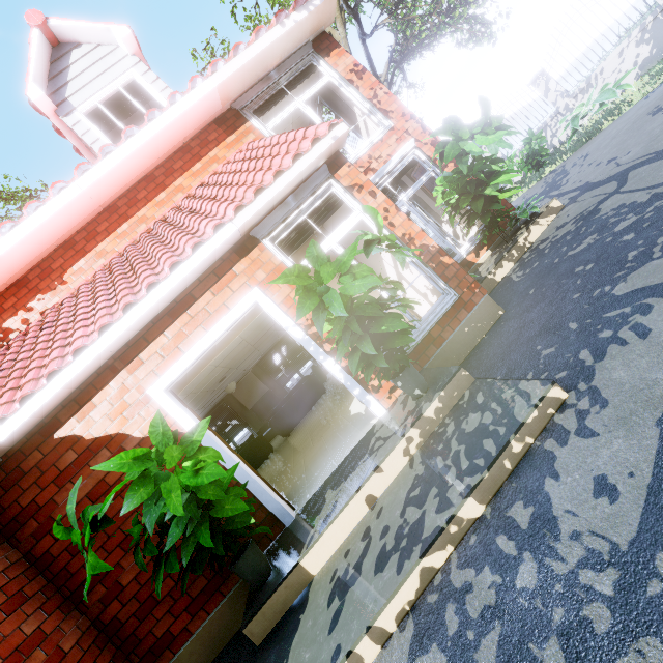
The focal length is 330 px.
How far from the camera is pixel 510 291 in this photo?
16.3 feet

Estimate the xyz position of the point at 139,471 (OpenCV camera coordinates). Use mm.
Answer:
(-1450, 1059, 2502)

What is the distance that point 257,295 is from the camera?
13.5 feet

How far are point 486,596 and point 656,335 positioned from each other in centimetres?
187

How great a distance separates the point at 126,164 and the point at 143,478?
5.70 m

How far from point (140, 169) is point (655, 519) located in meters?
7.77

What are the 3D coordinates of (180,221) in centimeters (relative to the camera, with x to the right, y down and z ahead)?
(-235, -172, 516)

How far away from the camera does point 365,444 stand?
3773mm

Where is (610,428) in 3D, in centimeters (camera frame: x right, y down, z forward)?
(155, 54, 185)

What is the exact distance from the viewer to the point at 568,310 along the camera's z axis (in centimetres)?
319

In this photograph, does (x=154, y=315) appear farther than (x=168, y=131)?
No

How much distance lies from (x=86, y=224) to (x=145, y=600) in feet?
19.7

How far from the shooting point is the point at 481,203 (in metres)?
5.52

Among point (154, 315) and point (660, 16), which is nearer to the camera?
point (154, 315)

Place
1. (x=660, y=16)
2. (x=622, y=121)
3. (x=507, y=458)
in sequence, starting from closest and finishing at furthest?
(x=507, y=458), (x=622, y=121), (x=660, y=16)

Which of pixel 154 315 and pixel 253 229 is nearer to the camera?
pixel 154 315

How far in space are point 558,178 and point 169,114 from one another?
9.25 m

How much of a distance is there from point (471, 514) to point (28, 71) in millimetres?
9420

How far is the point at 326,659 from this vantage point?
2.01 m

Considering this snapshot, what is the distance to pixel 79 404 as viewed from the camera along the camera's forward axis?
3.74 metres

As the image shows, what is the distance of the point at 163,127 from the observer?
584 cm

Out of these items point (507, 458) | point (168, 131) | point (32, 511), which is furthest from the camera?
point (168, 131)

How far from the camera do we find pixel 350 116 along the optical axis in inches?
333
